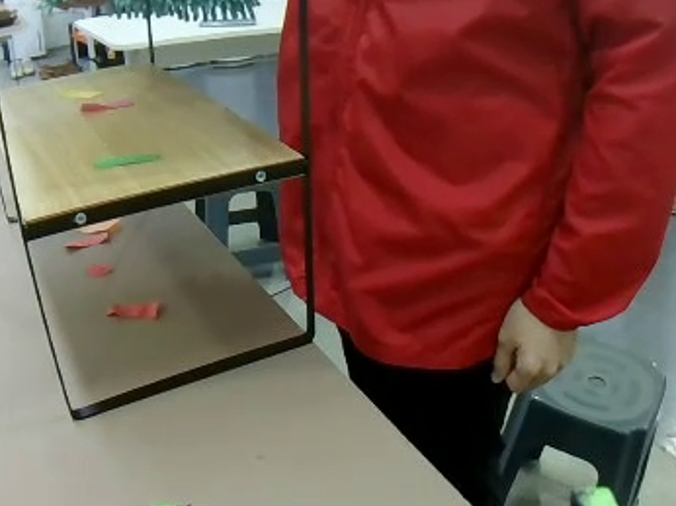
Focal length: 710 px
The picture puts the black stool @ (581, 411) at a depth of 119cm.
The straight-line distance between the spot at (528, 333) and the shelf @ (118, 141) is 38cm.
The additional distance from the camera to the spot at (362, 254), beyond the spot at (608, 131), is 14cm.
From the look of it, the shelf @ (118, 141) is 54cm from the camera.
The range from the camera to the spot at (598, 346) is 136cm.
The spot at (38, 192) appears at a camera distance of 46cm.
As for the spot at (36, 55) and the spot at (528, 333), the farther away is the spot at (36, 55).
